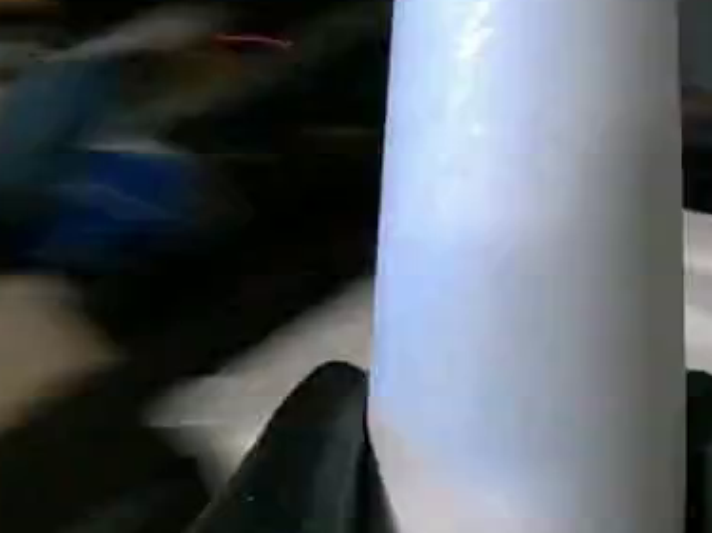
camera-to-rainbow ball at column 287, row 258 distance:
Not in this picture
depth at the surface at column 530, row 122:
8.5 centimeters
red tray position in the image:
Can't see any red tray
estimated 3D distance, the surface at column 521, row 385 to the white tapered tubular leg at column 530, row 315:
0.8 centimeters
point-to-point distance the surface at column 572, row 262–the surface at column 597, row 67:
2.3 centimeters
